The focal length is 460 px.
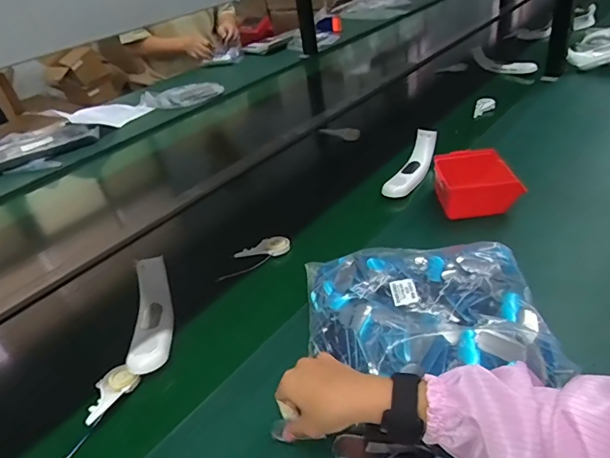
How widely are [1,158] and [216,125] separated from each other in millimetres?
1087

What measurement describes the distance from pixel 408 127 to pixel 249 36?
3.823 feet

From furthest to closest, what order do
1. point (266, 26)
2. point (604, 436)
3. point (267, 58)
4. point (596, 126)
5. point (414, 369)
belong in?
point (266, 26) > point (267, 58) > point (596, 126) > point (414, 369) > point (604, 436)

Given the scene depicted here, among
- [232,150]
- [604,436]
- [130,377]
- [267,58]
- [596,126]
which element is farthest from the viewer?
[232,150]

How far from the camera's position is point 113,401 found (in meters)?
0.562

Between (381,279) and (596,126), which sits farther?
(596,126)

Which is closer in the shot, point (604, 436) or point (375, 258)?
point (604, 436)

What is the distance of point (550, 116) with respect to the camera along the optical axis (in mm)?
1047

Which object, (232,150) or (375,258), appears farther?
(232,150)

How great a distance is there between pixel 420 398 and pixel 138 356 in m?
0.367

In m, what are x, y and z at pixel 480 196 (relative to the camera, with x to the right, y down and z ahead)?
(0.283, -0.052, 0.717)

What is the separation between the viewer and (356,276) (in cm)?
61.0

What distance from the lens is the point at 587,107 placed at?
1.012 m

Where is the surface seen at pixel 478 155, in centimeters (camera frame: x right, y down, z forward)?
(30.2, -12.8, 77.5)

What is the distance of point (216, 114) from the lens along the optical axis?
2.129m

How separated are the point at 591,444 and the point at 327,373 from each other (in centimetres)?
22.8

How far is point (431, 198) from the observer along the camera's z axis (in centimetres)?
81.8

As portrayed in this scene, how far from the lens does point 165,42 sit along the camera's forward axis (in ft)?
5.675

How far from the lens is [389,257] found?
63.9 centimetres

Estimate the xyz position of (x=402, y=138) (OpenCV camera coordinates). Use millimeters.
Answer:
(373, -342, 1717)

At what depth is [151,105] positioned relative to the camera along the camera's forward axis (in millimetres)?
1416

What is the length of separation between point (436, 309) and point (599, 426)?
0.776ft

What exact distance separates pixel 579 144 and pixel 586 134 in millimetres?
26
